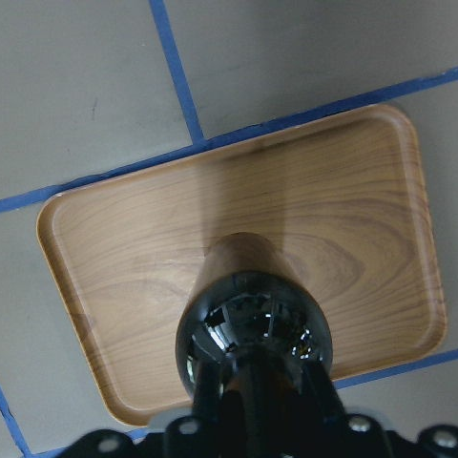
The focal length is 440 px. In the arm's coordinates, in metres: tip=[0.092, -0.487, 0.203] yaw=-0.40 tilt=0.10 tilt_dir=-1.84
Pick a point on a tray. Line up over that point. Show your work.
Tray: at (348, 219)
Spot straight below the gripper: (238, 245)
Offset right in the picture ≈ 0.090 m
Offset up in the picture ≈ 0.020 m
Picture right, in the arm's axes = (cos(yaw), sin(yaw)) = (cos(-0.40), sin(-0.40)) = (0.921, -0.389)
Picture up, in the arm's axes = (-sin(yaw), cos(yaw)) = (0.389, 0.921)
Move = offset right · picture right + offset up · picture up = 0.090 · (0.921, -0.389) + 0.020 · (0.389, 0.921) = (0.091, -0.017) m
Target = tip + move = (0.092, -0.487) + (0.091, -0.017) = (0.183, -0.504) m
Length of the move = √(0.091² + (-0.017)²) = 0.093 m
Lined up before the move (within 0.02 m)? 0.093 ≥ 0.02, so no
